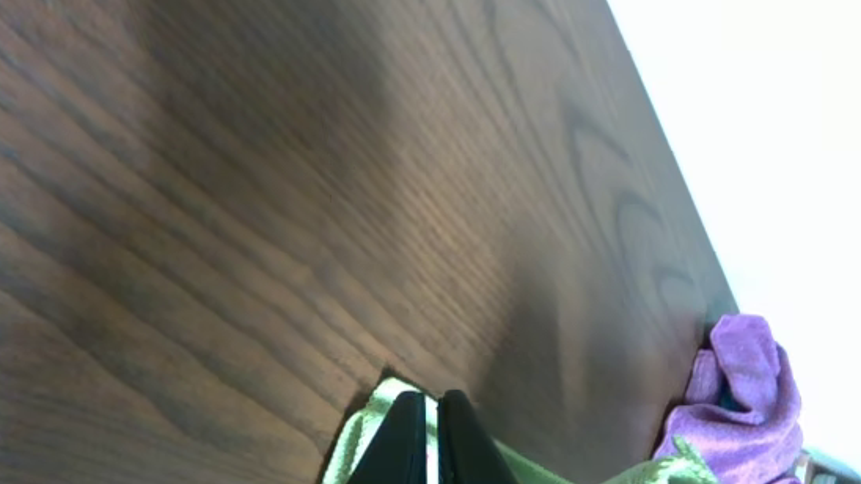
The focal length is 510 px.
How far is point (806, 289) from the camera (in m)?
0.616
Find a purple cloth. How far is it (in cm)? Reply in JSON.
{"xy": [736, 418], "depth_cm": 48.4}
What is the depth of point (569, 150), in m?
0.333
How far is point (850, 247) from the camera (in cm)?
52.6
